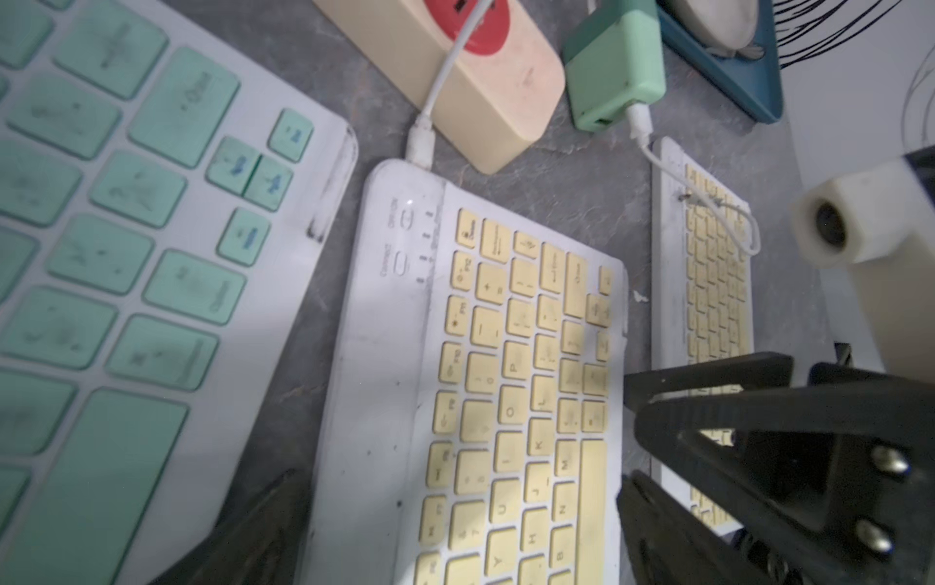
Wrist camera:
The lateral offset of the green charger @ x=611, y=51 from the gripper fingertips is 7.0 centimetres right.
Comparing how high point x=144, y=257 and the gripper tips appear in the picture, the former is higher.
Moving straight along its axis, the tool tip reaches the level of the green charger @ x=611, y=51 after 12.6 centimetres.
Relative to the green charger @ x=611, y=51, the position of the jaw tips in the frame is lower.
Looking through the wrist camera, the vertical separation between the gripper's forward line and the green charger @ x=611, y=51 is 11.5 centimetres up.
